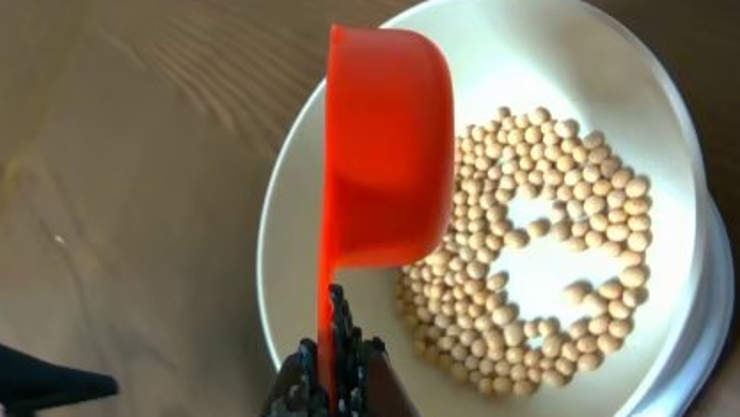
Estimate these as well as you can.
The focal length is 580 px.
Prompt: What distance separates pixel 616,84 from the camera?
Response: 0.193 metres

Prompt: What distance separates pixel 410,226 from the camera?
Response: 0.112 metres

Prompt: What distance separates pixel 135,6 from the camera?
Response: 0.664 metres

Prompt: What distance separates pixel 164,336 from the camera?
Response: 0.466 metres

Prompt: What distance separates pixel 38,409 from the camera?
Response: 0.320 metres

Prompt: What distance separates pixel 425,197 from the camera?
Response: 0.111 metres

